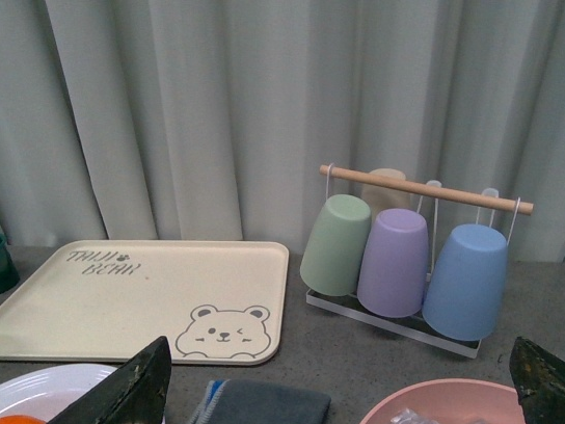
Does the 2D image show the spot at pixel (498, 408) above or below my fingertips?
In the 2D image, the spot at pixel (498, 408) is below the fingertips.
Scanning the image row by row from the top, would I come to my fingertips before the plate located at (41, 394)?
Yep.
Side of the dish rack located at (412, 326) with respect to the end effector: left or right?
Right, that's it.
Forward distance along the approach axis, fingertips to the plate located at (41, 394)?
21.3 centimeters in the pointing direction.
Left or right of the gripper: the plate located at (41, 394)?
That's left.
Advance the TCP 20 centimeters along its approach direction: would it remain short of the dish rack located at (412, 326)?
Yep
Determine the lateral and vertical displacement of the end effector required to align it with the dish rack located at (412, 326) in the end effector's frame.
Move the gripper 12.9 centimeters right and 25.6 centimeters down.
